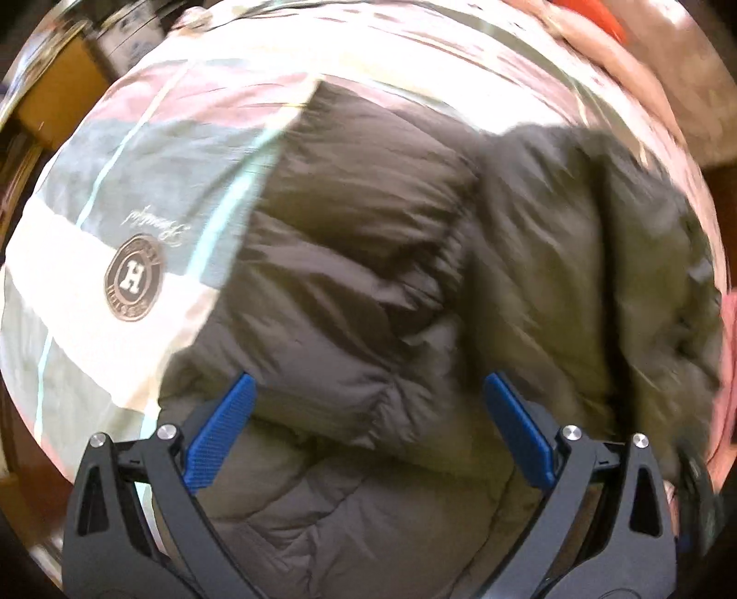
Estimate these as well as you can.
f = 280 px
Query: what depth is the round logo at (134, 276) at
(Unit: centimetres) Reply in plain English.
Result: Relative to the camera, the round logo at (134, 276) sits at a depth of 20.4 cm.
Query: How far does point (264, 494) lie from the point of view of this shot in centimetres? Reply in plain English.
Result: In camera coordinates, point (264, 494) has a depth of 15.9 cm.
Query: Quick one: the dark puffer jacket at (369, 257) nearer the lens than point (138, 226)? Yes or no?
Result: Yes
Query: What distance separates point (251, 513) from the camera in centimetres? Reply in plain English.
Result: From the viewpoint of this photo, point (251, 513) is 14.9 cm away.
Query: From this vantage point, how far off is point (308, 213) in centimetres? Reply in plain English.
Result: Point (308, 213) sits 16.8 cm from the camera.
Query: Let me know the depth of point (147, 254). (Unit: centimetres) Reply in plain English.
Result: The image puts point (147, 254) at a depth of 20.8 cm.
